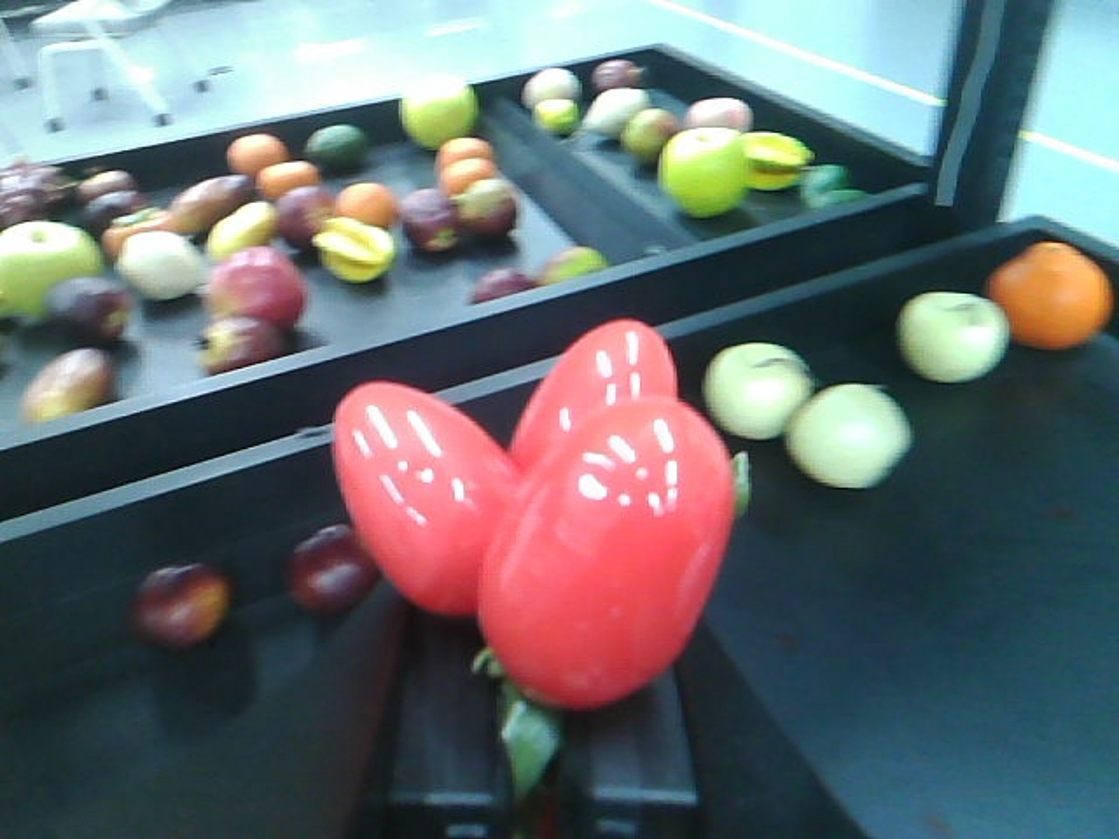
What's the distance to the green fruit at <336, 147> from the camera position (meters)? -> 1.311 m
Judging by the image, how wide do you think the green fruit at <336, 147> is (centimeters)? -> 6.8 cm
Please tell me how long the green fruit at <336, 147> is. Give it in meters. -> 0.097 m
